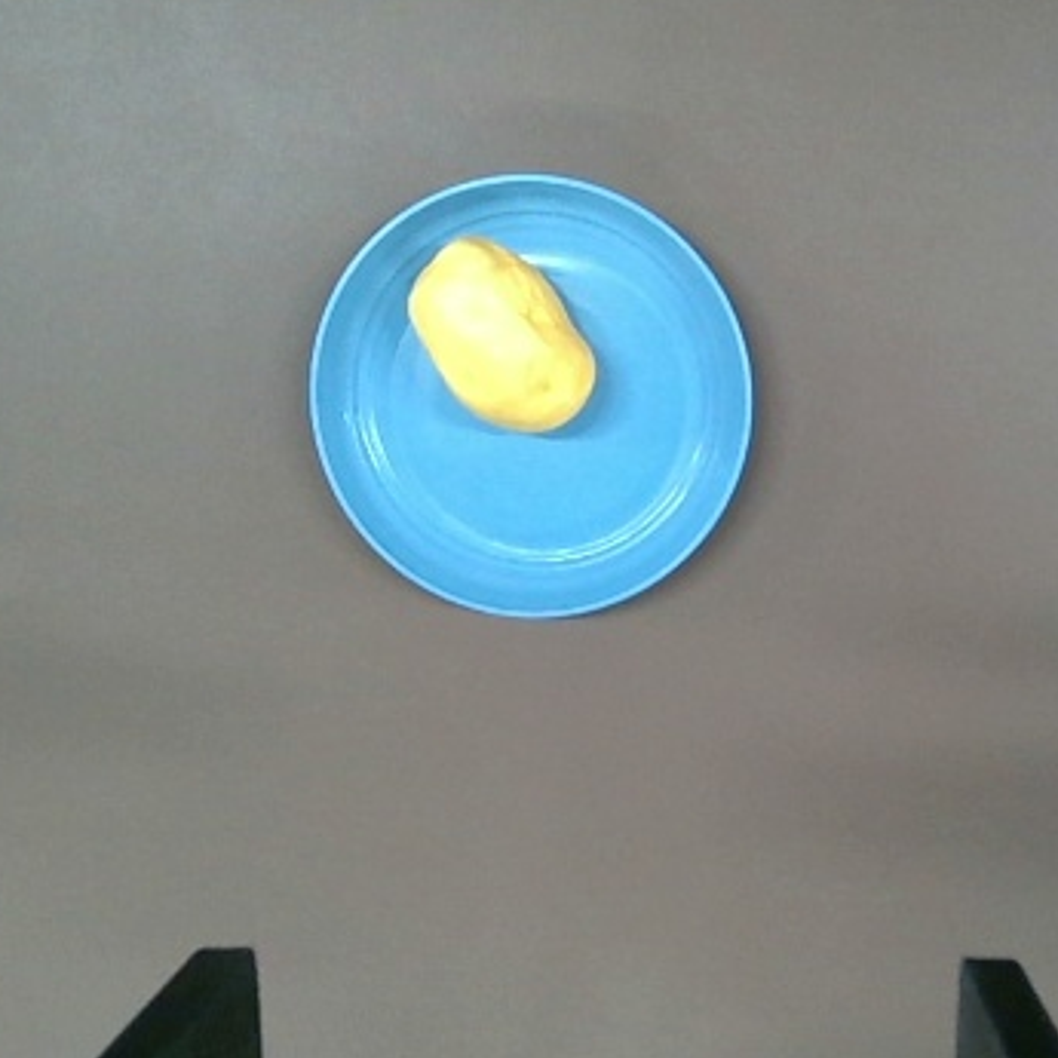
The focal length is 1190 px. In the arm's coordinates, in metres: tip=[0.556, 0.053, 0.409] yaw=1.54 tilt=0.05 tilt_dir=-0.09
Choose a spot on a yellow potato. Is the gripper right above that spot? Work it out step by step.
Yellow potato: at (501, 341)
Spot straight below the gripper: (668, 532)
Gap right in the image ≈ -0.069 m
Gap up in the image ≈ 0.089 m
Image right, in the arm's axes = (cos(yaw), sin(yaw)) = (cos(1.54), sin(1.54)) = (0.031, 1.000)
Image up, in the arm's axes = (-sin(yaw), cos(yaw)) = (-1.000, 0.031)
Move = gap right · image right + gap up · image up = -0.069 · (0.031, 1.000) + 0.089 · (-1.000, 0.031) = (-0.091, -0.066) m
Goal = tip + move = (0.556, 0.053) + (-0.091, -0.066) = (0.465, -0.013) m
Distance to move = √((-0.091)² + (-0.066)²) = 0.112 m
Lined up (within 0.02 m)? 0.112 ≥ 0.02, so no
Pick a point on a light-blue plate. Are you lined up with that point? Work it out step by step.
Light-blue plate: at (571, 519)
Spot straight below the gripper: (668, 532)
Gap right in the image ≈ -0.046 m
Gap up in the image ≈ 0.006 m
Image right, in the arm's axes = (cos(yaw), sin(yaw)) = (cos(1.54), sin(1.54)) = (0.031, 1.000)
Image up, in the arm's axes = (-sin(yaw), cos(yaw)) = (-1.000, 0.031)
Move = gap right · image right + gap up · image up = -0.046 · (0.031, 1.000) + 0.006 · (-1.000, 0.031) = (-0.007, -0.046) m
Goal = tip + move = (0.556, 0.053) + (-0.007, -0.046) = (0.549, 0.007) m
Distance to move = √((-0.007)² + (-0.046)²) = 0.047 m
Lined up (within 0.02 m)? 0.047 ≥ 0.02, so no
